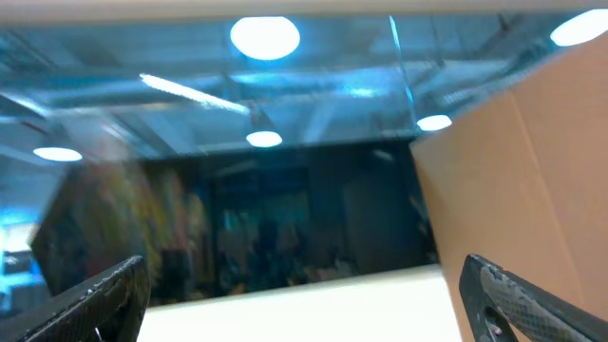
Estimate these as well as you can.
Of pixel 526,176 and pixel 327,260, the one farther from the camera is pixel 327,260.
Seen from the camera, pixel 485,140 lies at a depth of 65 cm.
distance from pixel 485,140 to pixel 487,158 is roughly 4 cm
